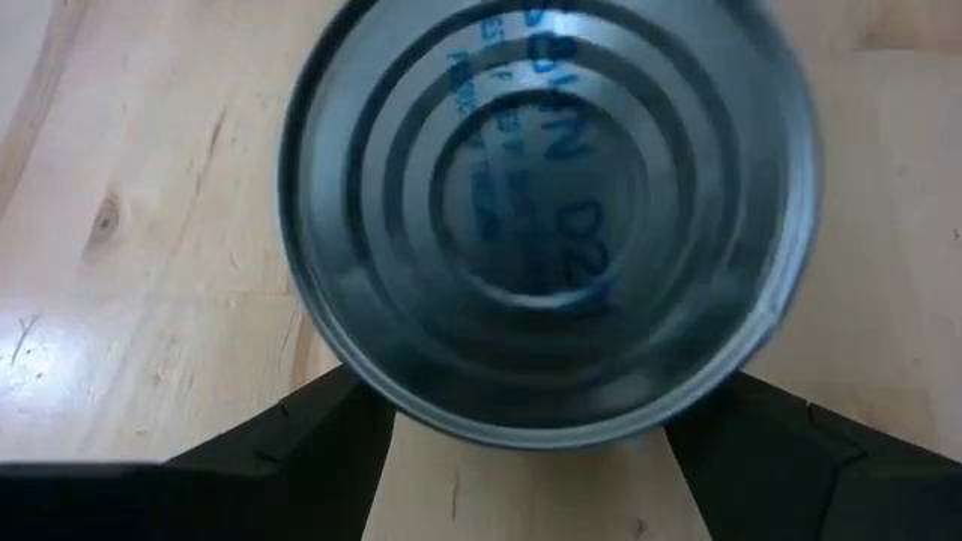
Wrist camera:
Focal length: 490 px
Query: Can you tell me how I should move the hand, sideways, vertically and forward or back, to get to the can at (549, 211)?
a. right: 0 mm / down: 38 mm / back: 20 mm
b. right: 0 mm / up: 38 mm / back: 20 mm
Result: b
